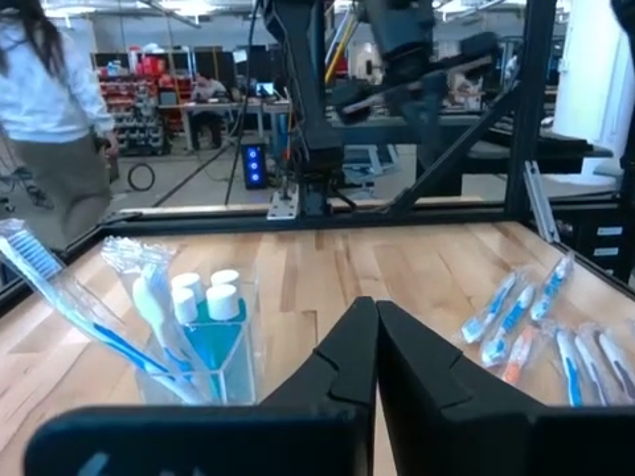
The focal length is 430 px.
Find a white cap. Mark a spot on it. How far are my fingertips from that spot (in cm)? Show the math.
Where the fingertips would meet: pixel (375, 317), depth ≈ 11.0 cm
White cap: pixel (221, 295), depth ≈ 32.1 cm
Forward = object depth - fingertip depth = 32.1 - 11.0 = 21.1 cm
Right of the fingertips ≈ -9.6 cm
Down from the fingertips ≈ 2.1 cm
Total distance = √(forward² + right² + down²) = √(21.1² + (-9.6)² + 2.1²) = 23.3 cm
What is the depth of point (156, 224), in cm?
57.2
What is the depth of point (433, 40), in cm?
43.9
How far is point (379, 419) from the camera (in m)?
0.274
